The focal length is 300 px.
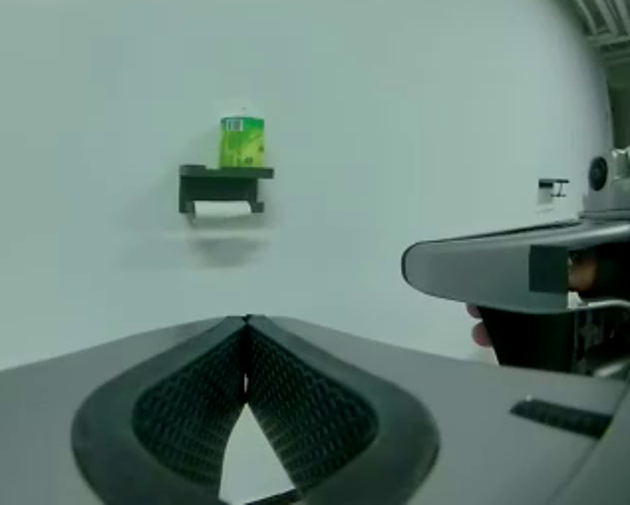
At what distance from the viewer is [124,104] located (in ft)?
1.446

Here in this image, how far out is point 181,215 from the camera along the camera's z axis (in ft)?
1.843

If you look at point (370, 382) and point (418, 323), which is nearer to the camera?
point (370, 382)

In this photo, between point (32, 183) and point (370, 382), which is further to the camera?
point (32, 183)

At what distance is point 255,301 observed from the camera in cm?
69.7

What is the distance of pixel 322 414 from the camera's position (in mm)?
78

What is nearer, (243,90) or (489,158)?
(243,90)

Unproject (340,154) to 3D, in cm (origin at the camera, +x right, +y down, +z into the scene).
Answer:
(7.0, -24.1, 72.7)

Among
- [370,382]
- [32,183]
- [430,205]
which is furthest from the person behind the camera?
[430,205]

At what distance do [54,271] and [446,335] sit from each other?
1215 mm

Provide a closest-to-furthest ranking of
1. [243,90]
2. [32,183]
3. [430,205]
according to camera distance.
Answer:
[32,183], [243,90], [430,205]

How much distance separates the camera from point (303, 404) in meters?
0.085

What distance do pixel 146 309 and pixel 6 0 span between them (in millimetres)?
706

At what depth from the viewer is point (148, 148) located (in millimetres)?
490

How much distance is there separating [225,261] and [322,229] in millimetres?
250

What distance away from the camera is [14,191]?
0.375 meters

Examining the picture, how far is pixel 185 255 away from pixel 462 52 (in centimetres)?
115.9

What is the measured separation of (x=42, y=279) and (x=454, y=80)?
1307mm

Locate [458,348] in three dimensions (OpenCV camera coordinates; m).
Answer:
(0.568, 0.397, 1.220)

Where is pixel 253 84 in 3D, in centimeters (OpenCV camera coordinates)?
(-12.5, -36.1, 56.8)

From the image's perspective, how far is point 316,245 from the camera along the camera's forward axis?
75.0cm

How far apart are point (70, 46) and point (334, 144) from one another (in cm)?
63.3

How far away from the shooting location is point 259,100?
0.585m
